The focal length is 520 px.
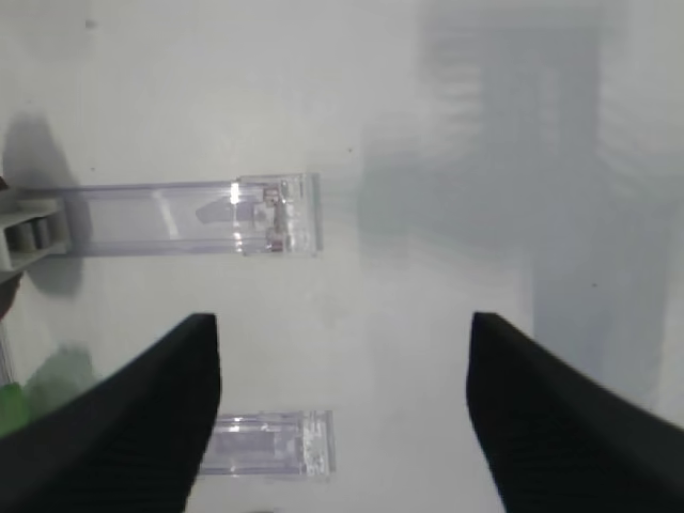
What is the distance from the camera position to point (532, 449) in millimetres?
87

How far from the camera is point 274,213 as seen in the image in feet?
0.808

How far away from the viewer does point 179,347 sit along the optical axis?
0.322ft

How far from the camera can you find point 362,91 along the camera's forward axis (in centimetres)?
23.0

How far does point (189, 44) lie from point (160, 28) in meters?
0.014

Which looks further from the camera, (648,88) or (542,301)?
(542,301)

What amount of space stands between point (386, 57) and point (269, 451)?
0.209 m

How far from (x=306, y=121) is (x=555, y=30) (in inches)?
4.40

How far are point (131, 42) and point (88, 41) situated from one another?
0.064 ft

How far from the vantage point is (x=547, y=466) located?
8.1 cm

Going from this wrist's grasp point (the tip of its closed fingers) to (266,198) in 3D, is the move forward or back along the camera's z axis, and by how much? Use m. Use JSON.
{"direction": "forward", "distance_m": 0.122}

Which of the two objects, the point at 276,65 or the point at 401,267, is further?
the point at 401,267

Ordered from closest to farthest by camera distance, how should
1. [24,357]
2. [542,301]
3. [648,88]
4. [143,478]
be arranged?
1. [143,478]
2. [648,88]
3. [542,301]
4. [24,357]

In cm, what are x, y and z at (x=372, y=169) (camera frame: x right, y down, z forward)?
(1.3, -3.2, 23.9)

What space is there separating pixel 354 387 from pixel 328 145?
4.87 inches

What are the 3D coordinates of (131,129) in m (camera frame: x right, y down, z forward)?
(-0.097, -0.050, 0.239)

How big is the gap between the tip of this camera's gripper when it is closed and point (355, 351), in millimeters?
145

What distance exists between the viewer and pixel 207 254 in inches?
9.97

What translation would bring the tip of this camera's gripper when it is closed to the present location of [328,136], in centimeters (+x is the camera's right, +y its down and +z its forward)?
(-0.7, -7.2, 11.3)

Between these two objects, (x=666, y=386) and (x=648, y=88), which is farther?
(x=666, y=386)

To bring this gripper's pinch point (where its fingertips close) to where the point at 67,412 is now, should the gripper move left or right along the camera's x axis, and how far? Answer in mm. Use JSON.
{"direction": "left", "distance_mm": 40}

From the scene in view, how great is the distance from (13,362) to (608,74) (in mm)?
320

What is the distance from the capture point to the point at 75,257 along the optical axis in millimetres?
257

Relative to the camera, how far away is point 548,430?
3.18 inches

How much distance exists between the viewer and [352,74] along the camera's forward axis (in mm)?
228

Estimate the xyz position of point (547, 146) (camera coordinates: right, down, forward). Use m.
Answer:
(0.090, -0.041, 0.233)

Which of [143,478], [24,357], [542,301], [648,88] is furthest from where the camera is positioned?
[24,357]
